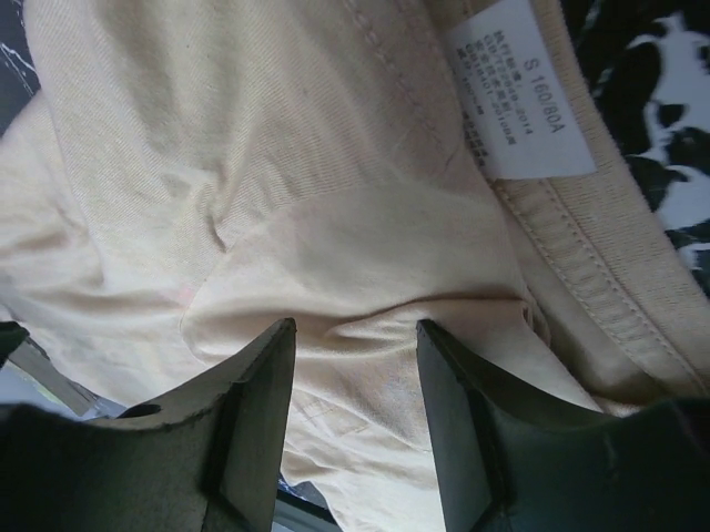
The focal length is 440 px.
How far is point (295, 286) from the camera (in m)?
0.16
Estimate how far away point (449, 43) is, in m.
0.09
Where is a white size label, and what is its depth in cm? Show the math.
Pixel: (519, 98)
Edge pixels: (465, 119), (558, 81)
Span in the image = sqrt((558 - 465)^2 + (119 - 81)^2) = 100 px
True span ≈ 2.1 cm
Depth = focal length * true span / span in the image = 440 * 2.1 / 100 = 9.2 cm
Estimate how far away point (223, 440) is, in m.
0.07
